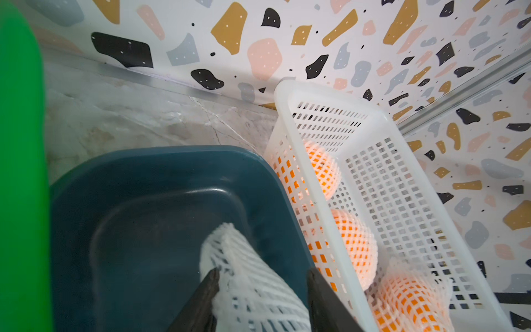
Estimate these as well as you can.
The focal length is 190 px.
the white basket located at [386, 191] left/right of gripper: right
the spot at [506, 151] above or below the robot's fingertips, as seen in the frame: above
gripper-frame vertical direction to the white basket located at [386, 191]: down
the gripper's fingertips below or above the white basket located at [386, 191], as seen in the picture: below
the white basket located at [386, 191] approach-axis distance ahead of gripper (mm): 189
